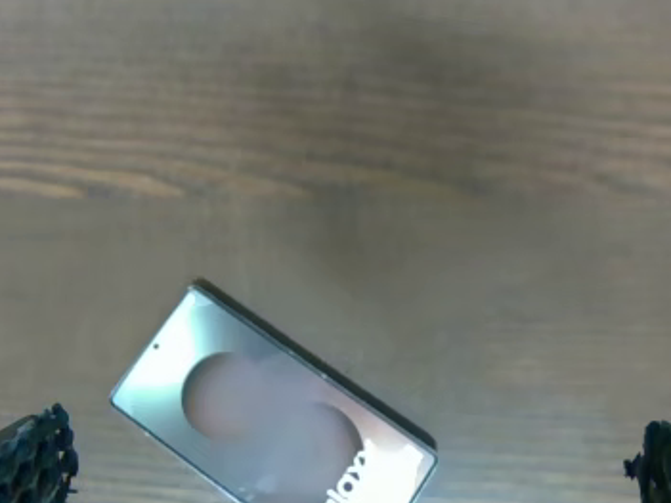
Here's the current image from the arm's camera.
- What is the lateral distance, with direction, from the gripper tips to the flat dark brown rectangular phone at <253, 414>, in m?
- 0.060 meters left.
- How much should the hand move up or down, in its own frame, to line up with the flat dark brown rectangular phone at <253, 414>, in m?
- 0.153 meters down.
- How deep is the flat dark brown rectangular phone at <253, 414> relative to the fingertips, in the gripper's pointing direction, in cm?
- Roughly 18.0 centimeters.
